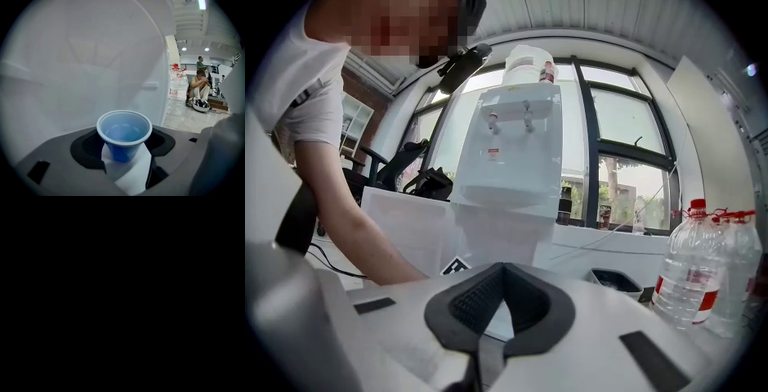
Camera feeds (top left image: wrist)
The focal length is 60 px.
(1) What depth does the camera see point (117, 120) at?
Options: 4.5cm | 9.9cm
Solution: 9.9cm
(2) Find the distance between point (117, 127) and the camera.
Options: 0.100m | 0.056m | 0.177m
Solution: 0.100m
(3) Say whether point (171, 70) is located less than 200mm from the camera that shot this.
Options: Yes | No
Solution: No
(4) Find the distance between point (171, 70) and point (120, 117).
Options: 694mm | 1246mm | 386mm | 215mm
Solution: 694mm
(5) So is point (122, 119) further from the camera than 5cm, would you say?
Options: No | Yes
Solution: Yes
